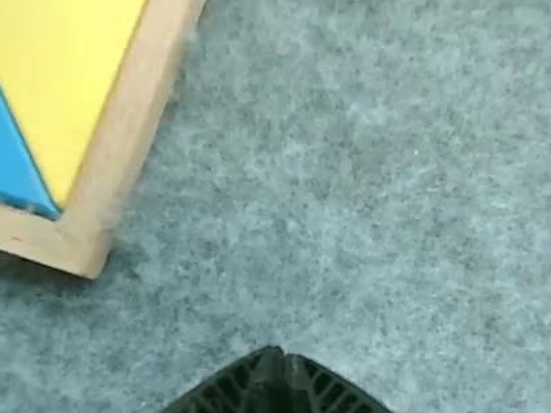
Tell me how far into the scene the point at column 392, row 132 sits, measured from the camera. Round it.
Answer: ~14 cm.
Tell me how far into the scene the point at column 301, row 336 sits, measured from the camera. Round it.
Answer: ~13 cm.
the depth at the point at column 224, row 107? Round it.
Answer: ~15 cm.
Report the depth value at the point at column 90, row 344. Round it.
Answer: ~14 cm.
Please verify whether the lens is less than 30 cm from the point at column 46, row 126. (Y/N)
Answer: Y.
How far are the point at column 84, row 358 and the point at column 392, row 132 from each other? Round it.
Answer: ~9 cm.
